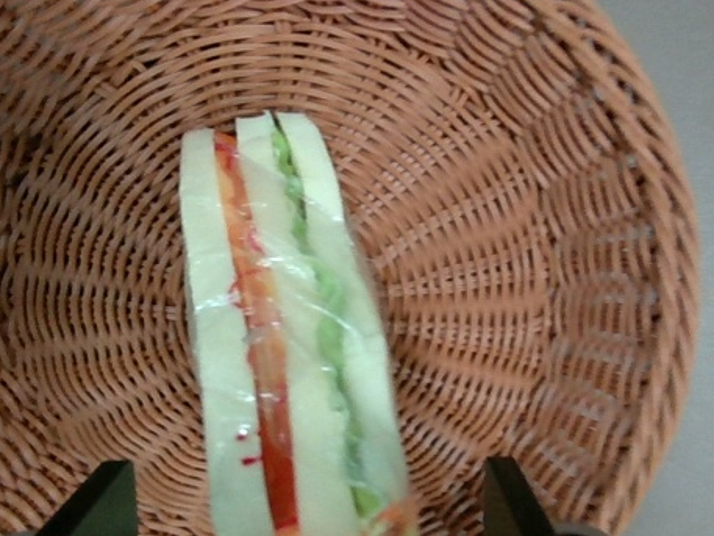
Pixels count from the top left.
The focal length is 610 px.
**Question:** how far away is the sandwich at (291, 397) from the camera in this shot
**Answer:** Roughly 151 millimeters.

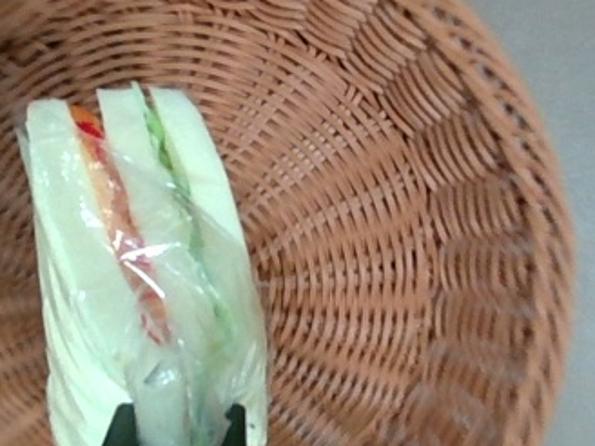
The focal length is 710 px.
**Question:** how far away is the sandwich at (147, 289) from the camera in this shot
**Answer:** Roughly 166 millimeters.

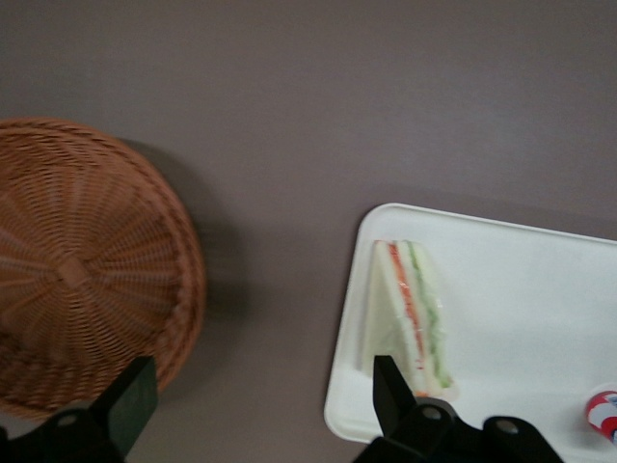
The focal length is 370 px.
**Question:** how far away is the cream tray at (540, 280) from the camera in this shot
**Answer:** Roughly 385 millimeters.

